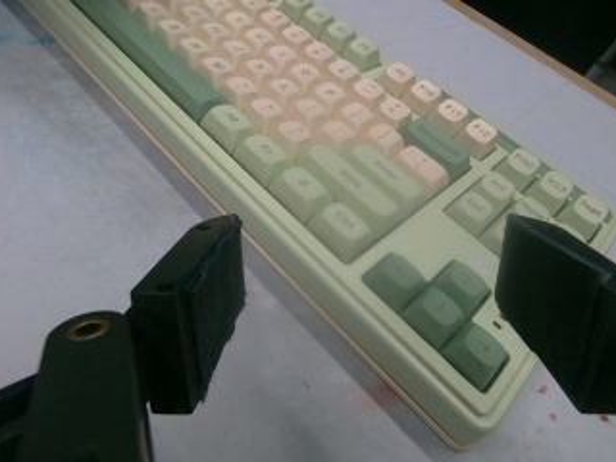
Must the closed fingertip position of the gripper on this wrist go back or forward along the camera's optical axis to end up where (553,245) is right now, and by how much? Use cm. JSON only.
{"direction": "back", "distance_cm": 3.2}

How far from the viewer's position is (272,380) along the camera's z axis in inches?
5.78

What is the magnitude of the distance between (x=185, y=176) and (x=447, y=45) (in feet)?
0.954

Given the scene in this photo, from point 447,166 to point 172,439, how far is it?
0.158 metres

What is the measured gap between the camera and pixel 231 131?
0.595ft

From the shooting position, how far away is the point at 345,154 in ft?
0.630

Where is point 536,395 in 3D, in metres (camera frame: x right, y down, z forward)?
(0.094, 0.068, 0.165)

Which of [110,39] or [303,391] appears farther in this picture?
[110,39]

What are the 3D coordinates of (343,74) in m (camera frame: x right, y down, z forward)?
(0.019, -0.084, 0.223)

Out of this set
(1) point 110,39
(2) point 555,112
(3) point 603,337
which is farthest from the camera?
(2) point 555,112

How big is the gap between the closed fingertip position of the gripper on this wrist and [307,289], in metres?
0.056

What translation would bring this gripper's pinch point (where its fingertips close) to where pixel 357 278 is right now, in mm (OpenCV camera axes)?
(2, 11, 45)

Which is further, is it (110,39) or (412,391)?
(110,39)

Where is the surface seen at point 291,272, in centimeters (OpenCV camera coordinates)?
(-0.6, 1.6, 16.5)

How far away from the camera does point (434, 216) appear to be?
0.182 metres

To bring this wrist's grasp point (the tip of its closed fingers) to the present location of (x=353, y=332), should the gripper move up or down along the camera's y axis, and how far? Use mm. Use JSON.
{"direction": "down", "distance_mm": 31}

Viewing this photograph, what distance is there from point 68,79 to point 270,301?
16.1cm

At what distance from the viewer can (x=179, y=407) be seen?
7.4 cm

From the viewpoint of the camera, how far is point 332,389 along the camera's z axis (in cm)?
14.9

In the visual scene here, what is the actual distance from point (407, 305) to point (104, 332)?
4.22 inches

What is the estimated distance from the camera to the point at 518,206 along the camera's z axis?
18.3cm

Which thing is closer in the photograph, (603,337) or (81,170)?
(603,337)

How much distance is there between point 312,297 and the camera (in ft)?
0.532

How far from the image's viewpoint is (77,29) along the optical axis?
8.66 inches

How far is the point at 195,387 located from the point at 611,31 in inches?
68.56

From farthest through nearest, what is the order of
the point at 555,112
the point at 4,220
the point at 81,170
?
the point at 555,112, the point at 81,170, the point at 4,220

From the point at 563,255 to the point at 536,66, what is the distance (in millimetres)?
394
